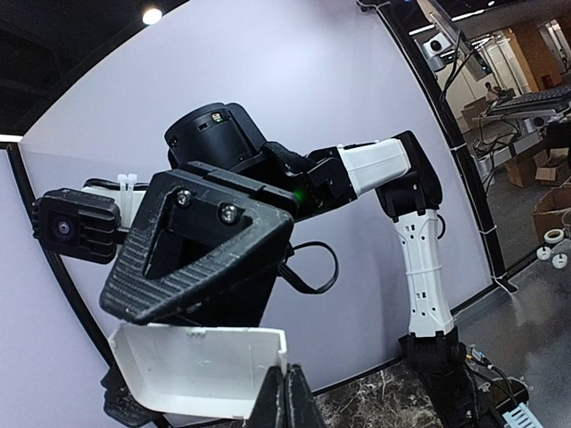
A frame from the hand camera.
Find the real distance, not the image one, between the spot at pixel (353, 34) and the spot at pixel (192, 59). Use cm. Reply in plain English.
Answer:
The real-world distance between the spot at pixel (353, 34) and the spot at pixel (192, 59) is approximately 35.4 centimeters.
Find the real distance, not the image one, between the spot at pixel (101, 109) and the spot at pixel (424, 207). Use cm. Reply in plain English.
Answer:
The real-world distance between the spot at pixel (101, 109) and the spot at pixel (424, 207) is approximately 72.0 centimeters.
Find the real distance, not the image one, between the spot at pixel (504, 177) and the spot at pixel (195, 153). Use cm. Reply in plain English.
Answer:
The real-world distance between the spot at pixel (504, 177) and the spot at pixel (195, 153) is approximately 405.3 centimeters.
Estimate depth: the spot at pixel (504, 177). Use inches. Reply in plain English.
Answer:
The distance from the camera to the spot at pixel (504, 177) is 120.2 inches.
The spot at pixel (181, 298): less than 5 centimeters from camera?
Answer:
No
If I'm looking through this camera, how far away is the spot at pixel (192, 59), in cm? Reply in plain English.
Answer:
From the viewpoint of this photo, the spot at pixel (192, 59) is 59.7 centimeters away.
